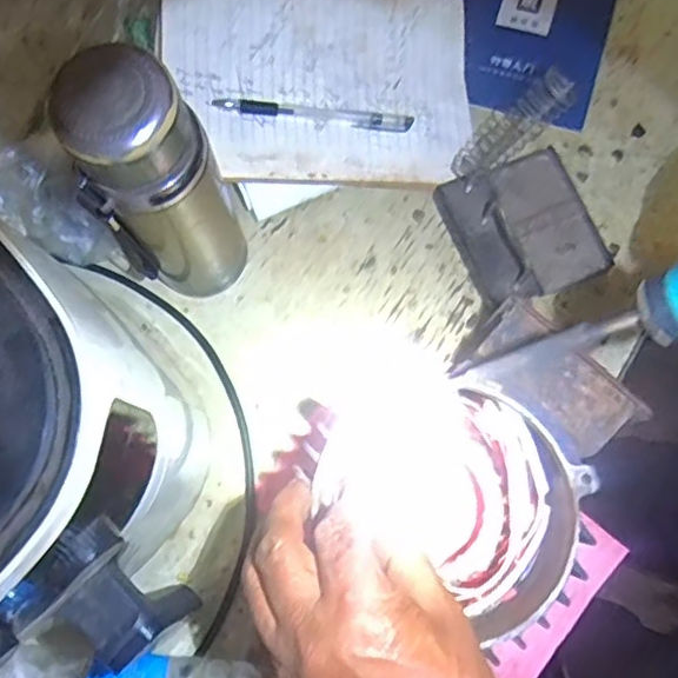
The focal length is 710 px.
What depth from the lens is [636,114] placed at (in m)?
0.580

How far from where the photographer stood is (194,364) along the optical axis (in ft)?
1.806

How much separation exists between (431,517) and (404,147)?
28.8cm

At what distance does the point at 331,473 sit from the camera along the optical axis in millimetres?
534

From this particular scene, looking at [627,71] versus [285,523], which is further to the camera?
[627,71]

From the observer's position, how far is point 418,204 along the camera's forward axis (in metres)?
0.573

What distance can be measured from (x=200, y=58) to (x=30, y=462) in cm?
37.2

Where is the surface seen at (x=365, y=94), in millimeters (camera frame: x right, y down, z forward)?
(21, -196, 566)

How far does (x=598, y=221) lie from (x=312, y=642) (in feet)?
1.333

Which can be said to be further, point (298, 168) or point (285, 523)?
point (298, 168)

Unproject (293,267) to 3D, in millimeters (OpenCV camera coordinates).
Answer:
(-37, -57, 566)

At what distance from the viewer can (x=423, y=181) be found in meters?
0.564

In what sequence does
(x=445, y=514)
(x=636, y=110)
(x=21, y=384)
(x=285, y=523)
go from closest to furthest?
(x=21, y=384) < (x=285, y=523) < (x=445, y=514) < (x=636, y=110)

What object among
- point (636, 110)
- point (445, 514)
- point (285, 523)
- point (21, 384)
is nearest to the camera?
point (21, 384)

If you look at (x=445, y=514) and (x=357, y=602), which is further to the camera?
(x=445, y=514)

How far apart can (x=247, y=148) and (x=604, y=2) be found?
333 millimetres

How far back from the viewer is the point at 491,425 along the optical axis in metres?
0.393

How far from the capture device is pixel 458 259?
22.18 inches

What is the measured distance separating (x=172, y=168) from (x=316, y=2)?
0.834ft

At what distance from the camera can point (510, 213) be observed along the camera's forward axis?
22.62 inches

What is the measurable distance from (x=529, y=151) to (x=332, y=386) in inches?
10.01

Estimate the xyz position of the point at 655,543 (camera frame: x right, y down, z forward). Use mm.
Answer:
(362, 234, 830)

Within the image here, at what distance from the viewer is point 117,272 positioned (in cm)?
56.4
